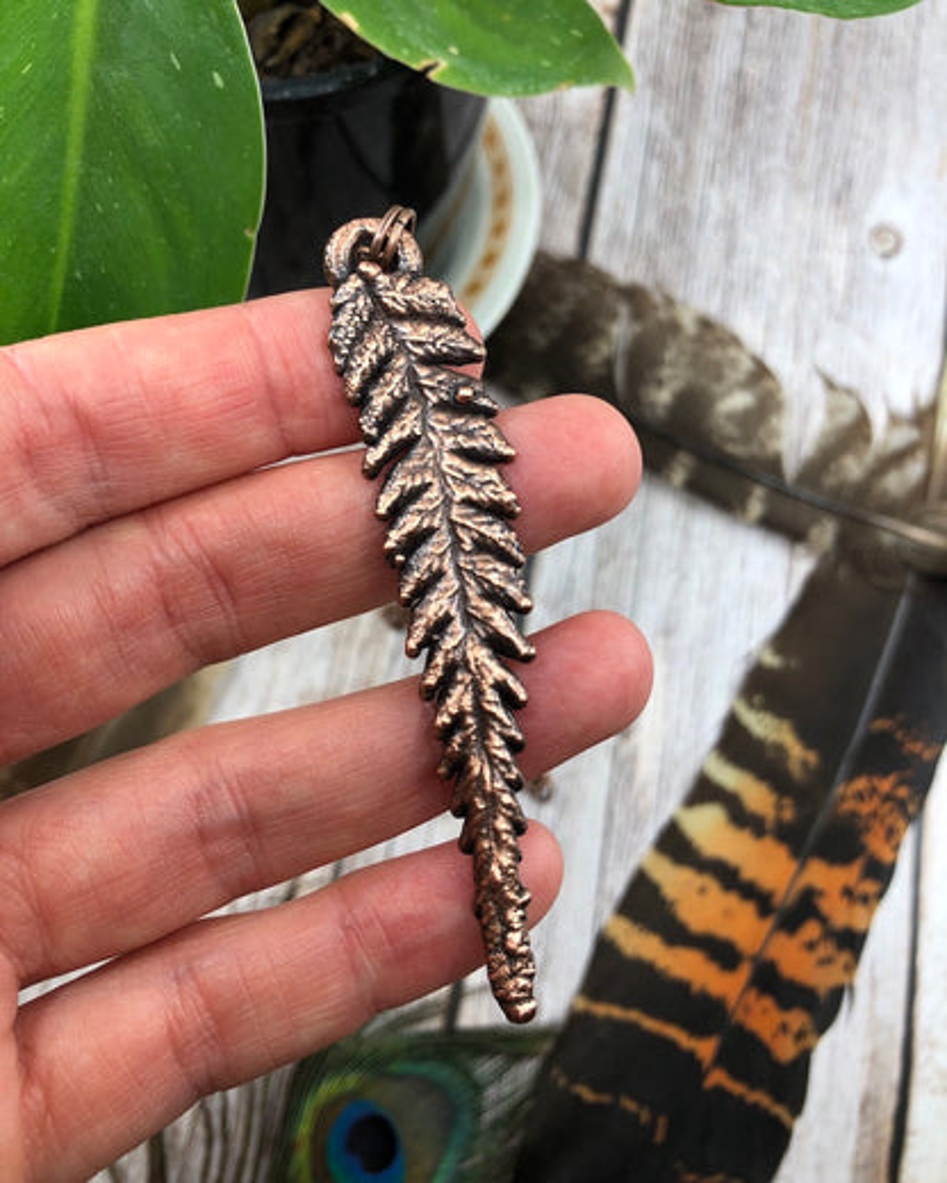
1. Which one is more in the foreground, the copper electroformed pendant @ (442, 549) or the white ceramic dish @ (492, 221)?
The copper electroformed pendant, I think.
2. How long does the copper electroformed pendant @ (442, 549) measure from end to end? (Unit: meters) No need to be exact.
Roughly 0.11m.
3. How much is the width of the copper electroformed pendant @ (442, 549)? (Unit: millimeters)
17mm wide.
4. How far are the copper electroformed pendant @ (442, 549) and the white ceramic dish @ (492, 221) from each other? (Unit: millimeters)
Just about 92mm.
